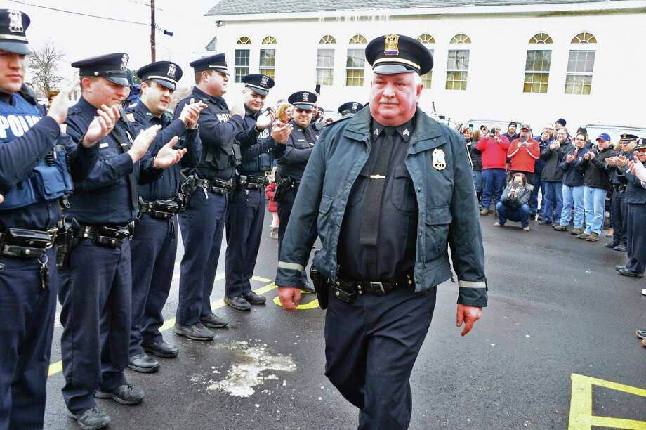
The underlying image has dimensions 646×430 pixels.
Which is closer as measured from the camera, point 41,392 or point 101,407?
point 41,392

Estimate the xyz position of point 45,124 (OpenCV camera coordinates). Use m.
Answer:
(-1.30, -0.42, 2.54)

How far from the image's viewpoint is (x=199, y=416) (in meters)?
3.58

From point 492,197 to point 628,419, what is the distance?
11370 mm

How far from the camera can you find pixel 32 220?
267cm

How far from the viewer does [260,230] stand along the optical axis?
5.96 meters

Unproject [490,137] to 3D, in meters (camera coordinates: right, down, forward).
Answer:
(4.31, -2.00, 13.94)

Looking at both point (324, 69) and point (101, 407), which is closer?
point (101, 407)

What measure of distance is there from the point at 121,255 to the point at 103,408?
1.07 m

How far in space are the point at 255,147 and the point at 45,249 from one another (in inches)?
120

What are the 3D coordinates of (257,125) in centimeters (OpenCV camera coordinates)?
(-63, -86, 523)

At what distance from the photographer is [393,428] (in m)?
2.75

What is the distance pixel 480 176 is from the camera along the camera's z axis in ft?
47.3

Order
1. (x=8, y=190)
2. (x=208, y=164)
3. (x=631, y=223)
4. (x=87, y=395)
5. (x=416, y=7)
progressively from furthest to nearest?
1. (x=416, y=7)
2. (x=631, y=223)
3. (x=208, y=164)
4. (x=87, y=395)
5. (x=8, y=190)

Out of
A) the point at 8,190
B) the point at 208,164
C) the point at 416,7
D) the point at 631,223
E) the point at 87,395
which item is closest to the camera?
the point at 8,190

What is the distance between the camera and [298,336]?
5105mm

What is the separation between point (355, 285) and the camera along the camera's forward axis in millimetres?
2906

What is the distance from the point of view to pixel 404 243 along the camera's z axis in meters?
2.82

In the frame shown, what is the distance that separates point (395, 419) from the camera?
2.74m

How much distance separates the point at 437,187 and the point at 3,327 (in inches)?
89.4

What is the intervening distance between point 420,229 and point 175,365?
2561 mm

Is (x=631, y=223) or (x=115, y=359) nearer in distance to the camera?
(x=115, y=359)

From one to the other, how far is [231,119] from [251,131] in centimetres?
23
